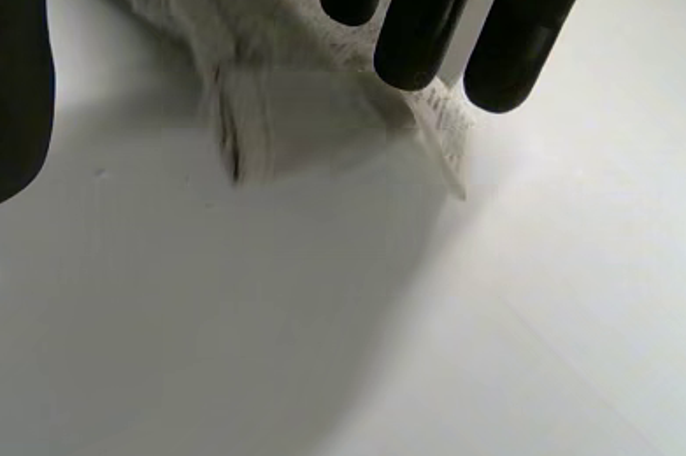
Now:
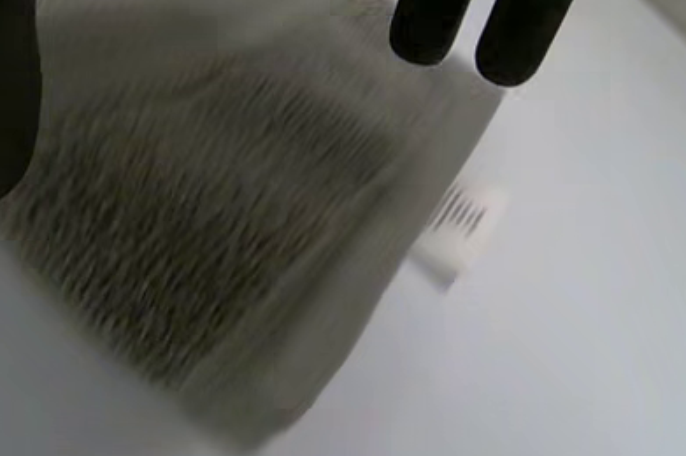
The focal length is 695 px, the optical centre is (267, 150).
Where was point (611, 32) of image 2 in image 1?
out of view
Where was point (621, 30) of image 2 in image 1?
out of view
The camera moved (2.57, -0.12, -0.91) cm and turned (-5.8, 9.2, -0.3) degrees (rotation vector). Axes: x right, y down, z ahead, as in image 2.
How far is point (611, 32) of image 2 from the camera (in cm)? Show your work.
Same point in image 1: out of view, so can't triangulate
Estimated depth ≈ 52.7 cm
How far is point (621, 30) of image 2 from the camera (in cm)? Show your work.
Same point in image 1: out of view, so can't triangulate
Estimated depth ≈ 54.1 cm
